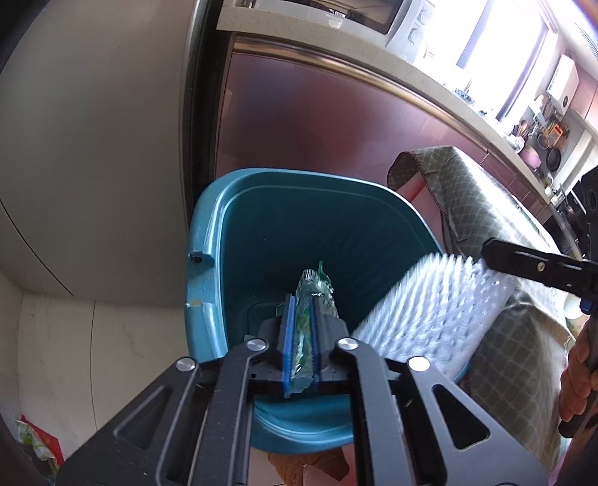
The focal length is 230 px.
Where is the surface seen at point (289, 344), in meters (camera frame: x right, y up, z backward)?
(-0.005, -0.040, -0.084)

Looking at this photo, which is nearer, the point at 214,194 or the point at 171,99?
the point at 214,194

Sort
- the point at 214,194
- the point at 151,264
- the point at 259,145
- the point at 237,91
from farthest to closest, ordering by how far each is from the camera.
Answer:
the point at 151,264
the point at 259,145
the point at 237,91
the point at 214,194

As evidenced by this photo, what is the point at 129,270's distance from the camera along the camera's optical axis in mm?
446

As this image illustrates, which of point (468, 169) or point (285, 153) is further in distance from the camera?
point (285, 153)

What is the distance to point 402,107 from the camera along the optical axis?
0.366m

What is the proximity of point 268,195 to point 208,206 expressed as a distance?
0.061 metres

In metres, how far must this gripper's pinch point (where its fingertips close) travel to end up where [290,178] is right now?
0.101

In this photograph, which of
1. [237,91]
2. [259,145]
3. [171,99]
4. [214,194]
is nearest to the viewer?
[214,194]

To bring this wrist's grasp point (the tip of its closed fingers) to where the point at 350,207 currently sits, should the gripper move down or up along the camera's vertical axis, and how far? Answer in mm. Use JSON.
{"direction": "up", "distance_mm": 69}

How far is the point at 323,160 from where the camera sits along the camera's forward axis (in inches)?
17.82

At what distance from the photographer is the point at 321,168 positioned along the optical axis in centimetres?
46.9

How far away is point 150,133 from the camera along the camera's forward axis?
0.233 m

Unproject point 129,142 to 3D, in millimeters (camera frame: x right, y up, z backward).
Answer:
(-238, 137, -229)

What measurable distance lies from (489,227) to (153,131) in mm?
403

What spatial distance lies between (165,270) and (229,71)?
0.448 metres

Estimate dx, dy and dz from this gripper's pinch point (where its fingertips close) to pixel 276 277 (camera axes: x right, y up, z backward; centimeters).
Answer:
(-3.1, -1.0, -15.4)

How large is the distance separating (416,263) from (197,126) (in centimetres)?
40.1

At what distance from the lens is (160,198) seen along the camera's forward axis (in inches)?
12.78

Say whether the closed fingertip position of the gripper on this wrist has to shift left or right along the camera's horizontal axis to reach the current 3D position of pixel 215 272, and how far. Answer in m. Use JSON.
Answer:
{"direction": "left", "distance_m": 0.048}

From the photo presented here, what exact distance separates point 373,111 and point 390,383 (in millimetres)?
436

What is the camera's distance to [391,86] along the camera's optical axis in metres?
0.326

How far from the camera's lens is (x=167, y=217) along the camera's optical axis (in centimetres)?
36.0

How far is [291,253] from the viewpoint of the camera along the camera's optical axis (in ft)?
0.829

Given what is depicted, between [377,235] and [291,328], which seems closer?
[291,328]

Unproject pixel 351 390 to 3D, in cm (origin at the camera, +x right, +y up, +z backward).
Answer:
(1.6, -4.9, -6.3)

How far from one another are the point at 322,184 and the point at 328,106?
0.799 feet
